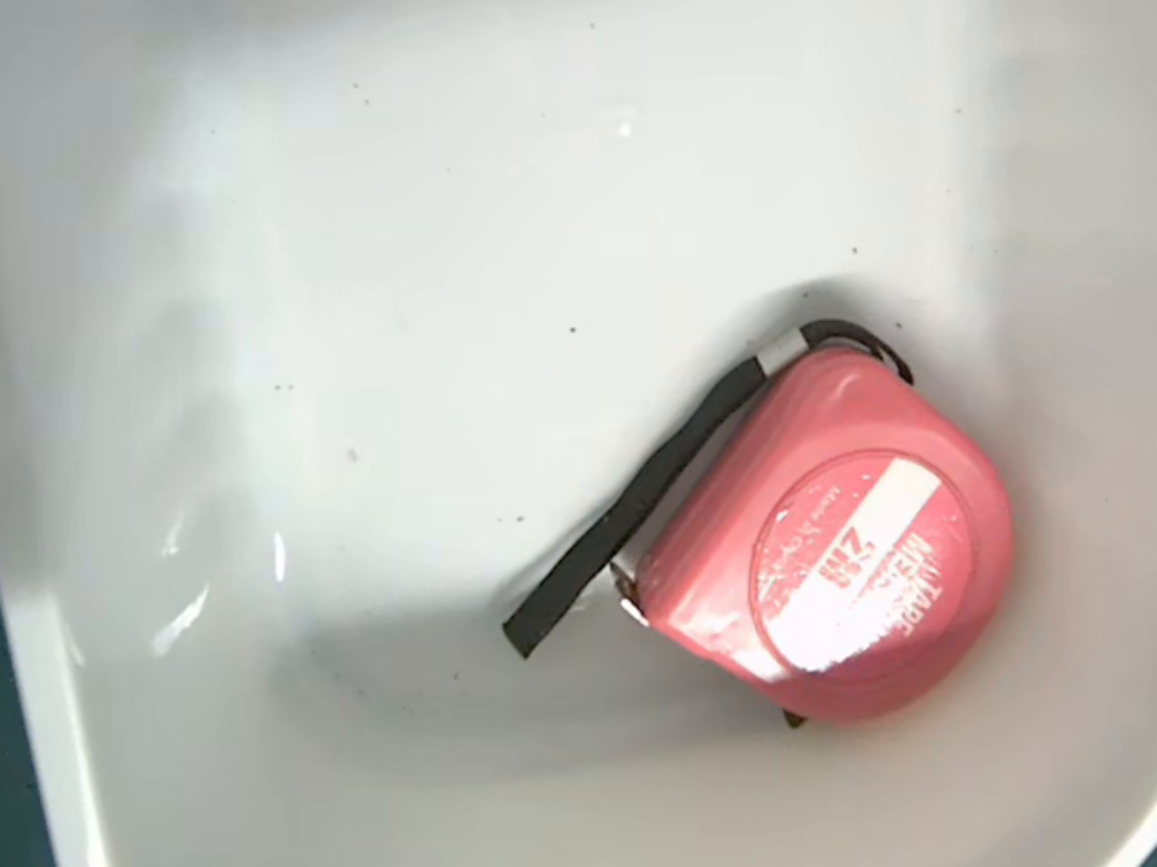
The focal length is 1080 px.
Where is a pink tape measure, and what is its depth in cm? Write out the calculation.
Location: (821, 571)
Edge pixels: (653, 453), (918, 696)
Span in the image = sqrt((918 - 653)^2 + (696 - 453)^2) = 360 px
True span ≈ 6.5 cm
Depth = focal length * true span / span in the image = 1080 * 6.5 / 360 = 19.5 cm
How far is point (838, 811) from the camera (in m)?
0.187
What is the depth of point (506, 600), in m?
0.201
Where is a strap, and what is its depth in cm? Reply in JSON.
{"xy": [606, 539], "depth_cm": 19.8}
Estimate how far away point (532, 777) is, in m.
0.202
